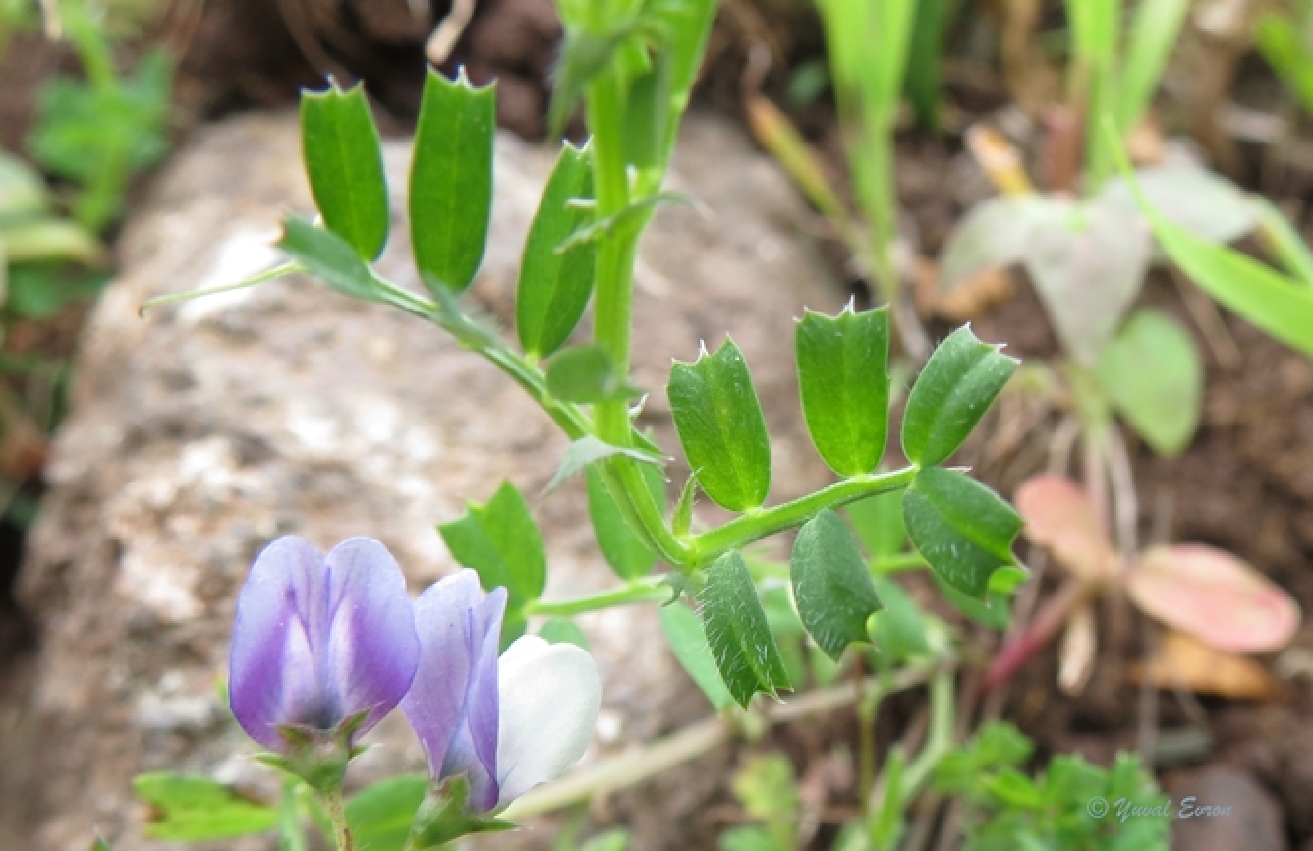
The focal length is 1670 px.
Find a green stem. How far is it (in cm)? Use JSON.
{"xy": [620, 309], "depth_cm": 11.2}
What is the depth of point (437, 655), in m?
0.109
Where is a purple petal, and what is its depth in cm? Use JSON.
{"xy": [458, 682], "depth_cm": 11.0}
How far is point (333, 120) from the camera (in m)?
0.120
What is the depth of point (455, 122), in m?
0.119
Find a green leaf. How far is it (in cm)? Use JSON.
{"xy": [453, 179], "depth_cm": 12.1}
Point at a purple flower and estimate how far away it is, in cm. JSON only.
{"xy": [496, 696], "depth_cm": 10.7}
